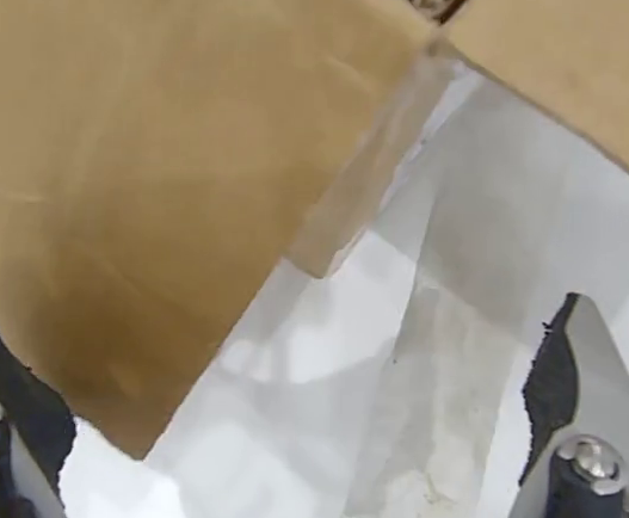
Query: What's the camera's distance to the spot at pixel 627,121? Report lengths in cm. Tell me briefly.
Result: In camera coordinates, the spot at pixel 627,121 has a depth of 8.0 centimeters.
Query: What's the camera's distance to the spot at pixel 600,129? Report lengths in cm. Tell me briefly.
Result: In camera coordinates, the spot at pixel 600,129 has a depth of 8.0 centimeters.
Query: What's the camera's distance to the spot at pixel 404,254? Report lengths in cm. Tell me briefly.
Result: In camera coordinates, the spot at pixel 404,254 has a depth of 23.8 centimeters.
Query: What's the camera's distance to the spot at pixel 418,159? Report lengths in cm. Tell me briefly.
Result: In camera coordinates, the spot at pixel 418,159 has a depth of 24.5 centimeters.
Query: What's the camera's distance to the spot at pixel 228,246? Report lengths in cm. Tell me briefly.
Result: In camera coordinates, the spot at pixel 228,246 has a depth of 9.7 centimeters.
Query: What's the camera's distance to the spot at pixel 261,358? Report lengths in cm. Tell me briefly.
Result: In camera coordinates, the spot at pixel 261,358 has a depth of 22.4 centimeters.
